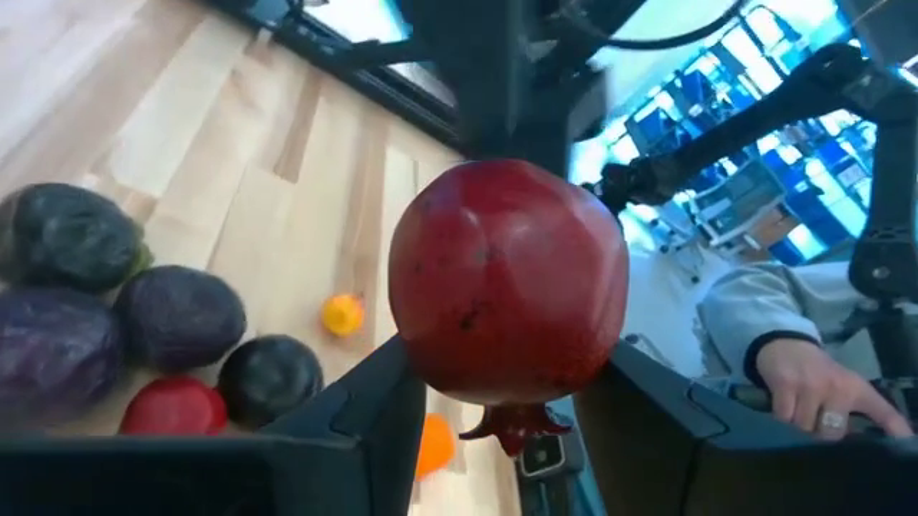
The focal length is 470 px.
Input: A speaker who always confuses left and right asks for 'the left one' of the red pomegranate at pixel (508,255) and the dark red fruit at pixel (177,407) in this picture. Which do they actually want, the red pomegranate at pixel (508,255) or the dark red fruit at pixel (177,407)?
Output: The red pomegranate
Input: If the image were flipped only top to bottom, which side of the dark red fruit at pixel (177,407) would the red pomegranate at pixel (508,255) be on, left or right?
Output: Right
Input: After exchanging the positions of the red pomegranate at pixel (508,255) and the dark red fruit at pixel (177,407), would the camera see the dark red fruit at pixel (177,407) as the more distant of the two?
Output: No
